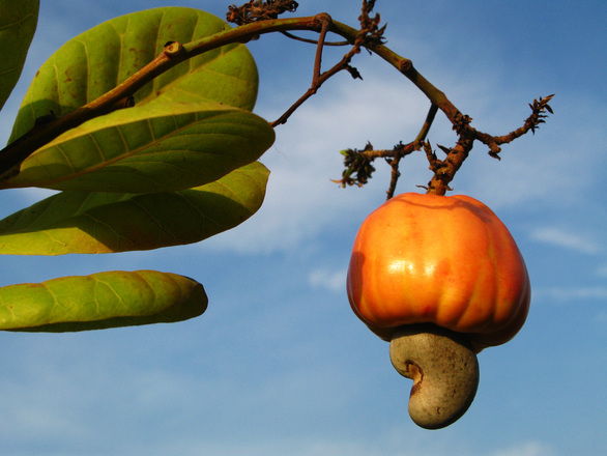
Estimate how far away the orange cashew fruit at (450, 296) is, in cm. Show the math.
Opposite edges: (433, 193), (433, 430)
Real size: about 7.1 cm
Size in the image = 430 - 193 = 237 px
Focal length: about 1310 px
Distance from the camera = focal length * real size / size in the image = 1310 * 7.1 / 237 = 39.2 cm
